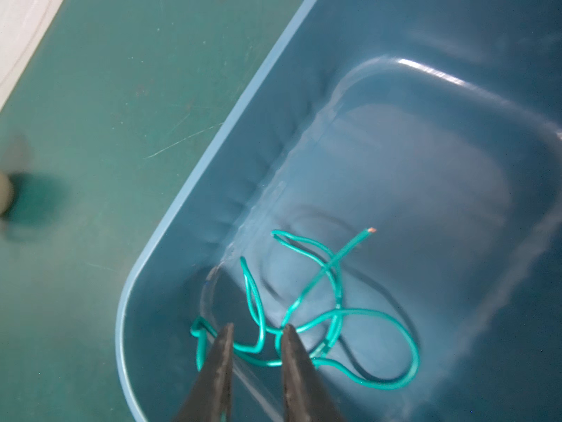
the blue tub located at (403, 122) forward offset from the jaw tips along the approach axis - 8.4cm
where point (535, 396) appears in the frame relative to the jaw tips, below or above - below
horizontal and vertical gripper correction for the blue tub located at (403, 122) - 8.8cm right, 6.4cm up
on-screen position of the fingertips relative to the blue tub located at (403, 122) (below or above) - below
